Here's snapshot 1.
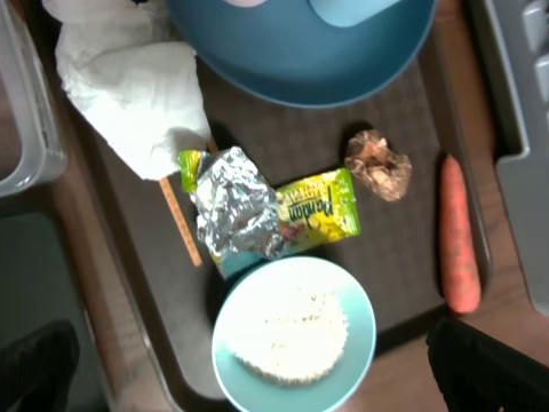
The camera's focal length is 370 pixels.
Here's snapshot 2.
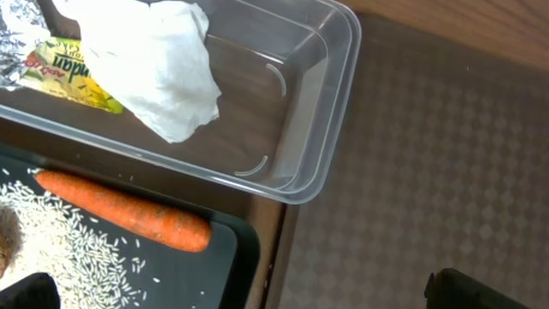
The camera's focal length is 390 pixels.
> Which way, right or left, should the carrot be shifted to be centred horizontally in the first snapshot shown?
left
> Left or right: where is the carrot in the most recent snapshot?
left
